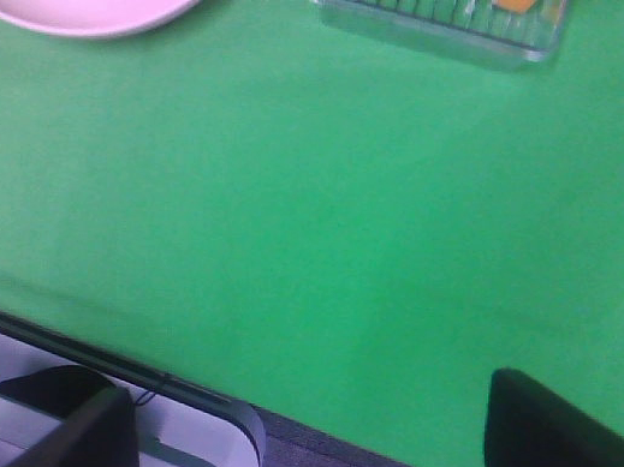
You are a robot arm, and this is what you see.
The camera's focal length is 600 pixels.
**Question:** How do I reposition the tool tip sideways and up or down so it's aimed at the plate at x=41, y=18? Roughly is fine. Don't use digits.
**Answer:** Six inches to the left, three inches up.

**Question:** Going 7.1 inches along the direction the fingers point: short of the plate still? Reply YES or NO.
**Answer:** YES.

